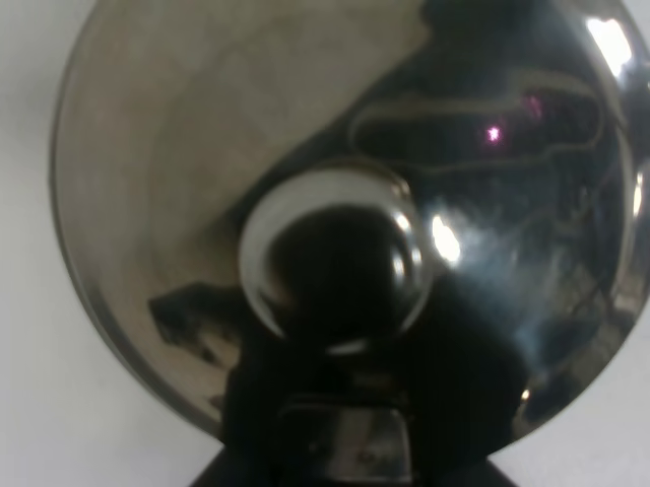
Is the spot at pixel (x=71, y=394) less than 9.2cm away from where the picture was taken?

no

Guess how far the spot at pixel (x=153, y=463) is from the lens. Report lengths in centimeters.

23.0cm

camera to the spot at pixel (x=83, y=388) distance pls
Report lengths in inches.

9.0in

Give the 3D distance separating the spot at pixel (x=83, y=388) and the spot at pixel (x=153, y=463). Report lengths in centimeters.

3.8cm

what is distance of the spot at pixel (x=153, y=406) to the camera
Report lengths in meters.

0.227m

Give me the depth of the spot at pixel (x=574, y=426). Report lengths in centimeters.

21.6cm

